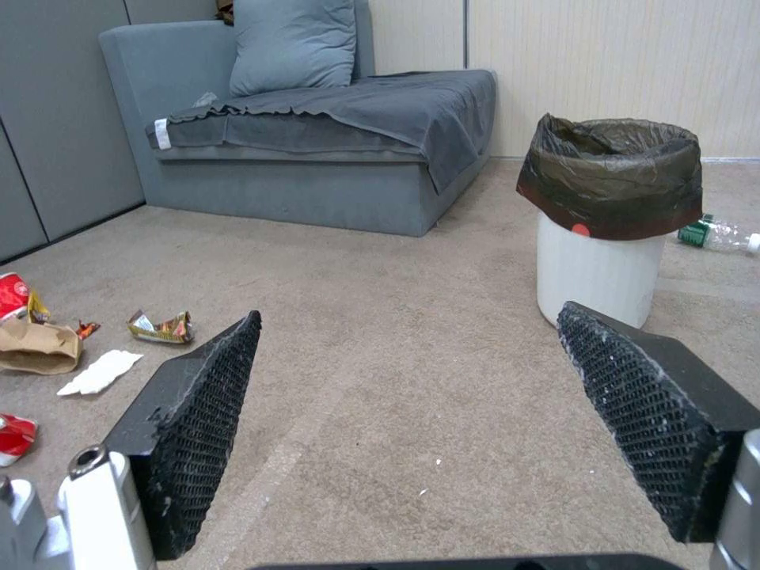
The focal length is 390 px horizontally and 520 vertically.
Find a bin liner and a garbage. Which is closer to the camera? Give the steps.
Bin liner: at (610, 179), depth ~ 58.6 cm
Garbage: at (175, 331), depth ~ 82.8 cm
Depths: 58.6 < 82.8
Answer: bin liner
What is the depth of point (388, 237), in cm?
118.0
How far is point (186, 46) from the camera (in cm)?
173.6
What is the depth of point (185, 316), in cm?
83.0
